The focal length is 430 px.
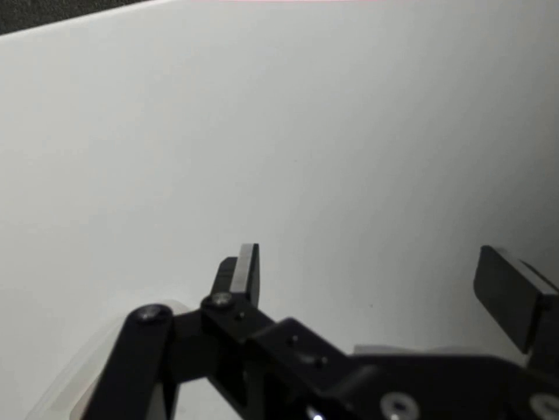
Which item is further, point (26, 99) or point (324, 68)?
point (26, 99)

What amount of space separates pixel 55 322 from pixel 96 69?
18.3 centimetres

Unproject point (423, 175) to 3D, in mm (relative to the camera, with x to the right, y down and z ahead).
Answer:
(90, -21, 265)

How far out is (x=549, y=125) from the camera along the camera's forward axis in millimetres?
250

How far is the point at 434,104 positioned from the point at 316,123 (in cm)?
7.3

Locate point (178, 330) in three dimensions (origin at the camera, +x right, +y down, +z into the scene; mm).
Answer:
(-26, 31, 112)

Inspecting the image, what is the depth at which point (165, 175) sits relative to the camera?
285 mm

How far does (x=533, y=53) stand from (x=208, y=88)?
0.639ft

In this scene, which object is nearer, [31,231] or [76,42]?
[76,42]

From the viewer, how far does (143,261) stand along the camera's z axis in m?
0.300

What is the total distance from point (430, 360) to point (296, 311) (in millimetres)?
200

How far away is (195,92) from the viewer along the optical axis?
0.893 ft

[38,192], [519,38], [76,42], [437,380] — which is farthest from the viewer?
[38,192]

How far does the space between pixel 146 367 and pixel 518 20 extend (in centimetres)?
26.5

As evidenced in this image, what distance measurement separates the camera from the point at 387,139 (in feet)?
0.863

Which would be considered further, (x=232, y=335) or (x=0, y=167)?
(x=0, y=167)

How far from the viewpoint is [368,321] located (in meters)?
0.288

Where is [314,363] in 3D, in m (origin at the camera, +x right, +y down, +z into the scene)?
(0.007, 0.032, 0.087)

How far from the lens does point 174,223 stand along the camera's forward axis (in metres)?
0.291

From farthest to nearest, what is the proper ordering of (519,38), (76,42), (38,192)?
(38,192) > (76,42) > (519,38)

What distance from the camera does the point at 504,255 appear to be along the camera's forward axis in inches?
5.73

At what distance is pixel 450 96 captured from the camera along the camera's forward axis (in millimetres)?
254

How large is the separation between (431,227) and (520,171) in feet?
0.207
